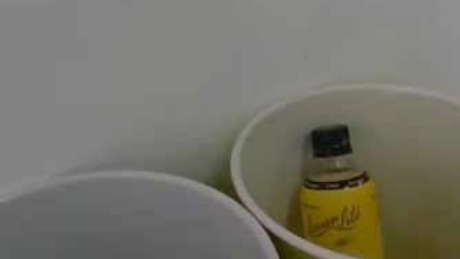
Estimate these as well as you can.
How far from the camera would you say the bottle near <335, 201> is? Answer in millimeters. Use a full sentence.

From the lens, the bottle near <335, 201> is about 421 millimeters away.

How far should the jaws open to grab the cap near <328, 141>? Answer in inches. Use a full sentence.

A gripper closing on the cap near <328, 141> needs an opening of about 1.2 inches.

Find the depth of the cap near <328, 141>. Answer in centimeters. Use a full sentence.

The distance between the lens and the cap near <328, 141> is 42.8 centimeters.

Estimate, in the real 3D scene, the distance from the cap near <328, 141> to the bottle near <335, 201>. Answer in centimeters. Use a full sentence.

The distance of the cap near <328, 141> from the bottle near <335, 201> is about 4.8 centimeters.

